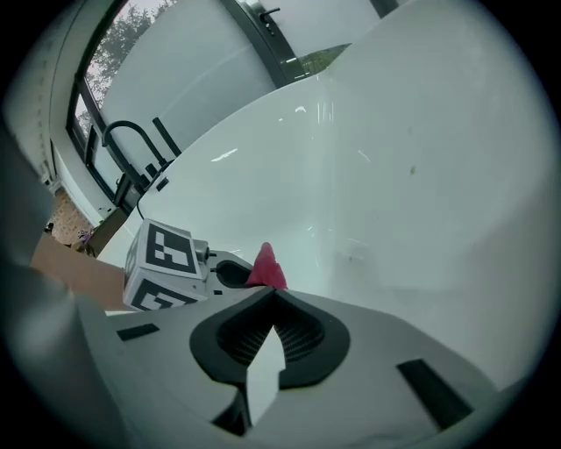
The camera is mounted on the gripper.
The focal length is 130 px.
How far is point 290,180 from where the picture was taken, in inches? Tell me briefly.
Point 290,180 sits about 15.0 in away.

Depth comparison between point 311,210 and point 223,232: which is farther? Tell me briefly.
I think point 223,232.

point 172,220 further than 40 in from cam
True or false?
False.

